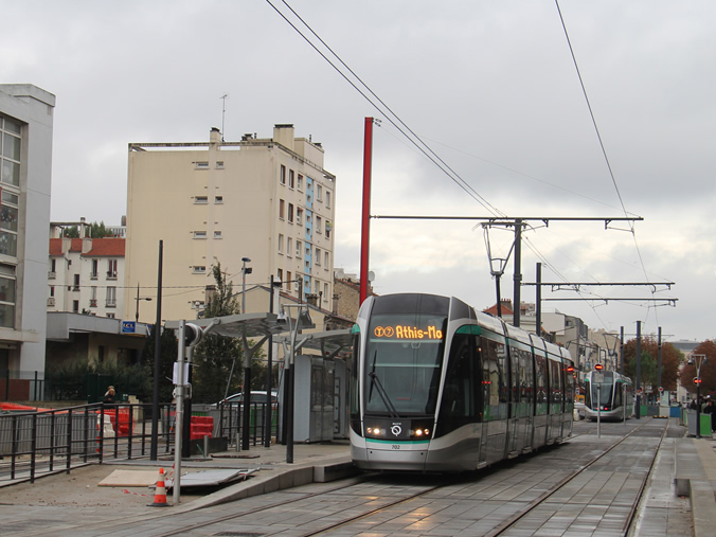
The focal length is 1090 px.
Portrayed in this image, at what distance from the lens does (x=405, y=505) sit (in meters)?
16.0

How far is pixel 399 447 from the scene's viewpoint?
60.9ft

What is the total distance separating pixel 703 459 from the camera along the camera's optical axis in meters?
25.7

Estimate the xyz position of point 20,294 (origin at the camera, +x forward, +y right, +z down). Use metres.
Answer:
(44.02, -13.83, 1.08)

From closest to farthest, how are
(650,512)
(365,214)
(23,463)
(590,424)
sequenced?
1. (650,512)
2. (23,463)
3. (365,214)
4. (590,424)

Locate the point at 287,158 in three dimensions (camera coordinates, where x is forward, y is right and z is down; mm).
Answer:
(79558, -5166, -8068)

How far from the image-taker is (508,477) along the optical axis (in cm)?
2180

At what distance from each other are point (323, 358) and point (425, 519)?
13752 mm

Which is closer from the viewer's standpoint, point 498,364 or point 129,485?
point 129,485

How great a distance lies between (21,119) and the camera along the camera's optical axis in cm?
4401

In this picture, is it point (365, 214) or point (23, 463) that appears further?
point (365, 214)

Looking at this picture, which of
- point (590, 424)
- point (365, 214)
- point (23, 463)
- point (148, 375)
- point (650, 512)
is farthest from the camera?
point (590, 424)

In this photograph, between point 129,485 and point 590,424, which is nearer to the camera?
point 129,485

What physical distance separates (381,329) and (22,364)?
28848mm

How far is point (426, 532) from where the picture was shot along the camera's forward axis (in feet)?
41.8

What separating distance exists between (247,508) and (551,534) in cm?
449

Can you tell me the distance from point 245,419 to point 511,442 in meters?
5.78

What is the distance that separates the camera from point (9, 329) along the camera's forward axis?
141 feet

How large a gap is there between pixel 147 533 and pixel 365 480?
8.49m

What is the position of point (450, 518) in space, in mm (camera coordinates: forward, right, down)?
(14300, 1218, 3289)

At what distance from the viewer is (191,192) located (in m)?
78.2

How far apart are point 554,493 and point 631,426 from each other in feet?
156

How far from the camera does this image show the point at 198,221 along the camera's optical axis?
78.0 metres
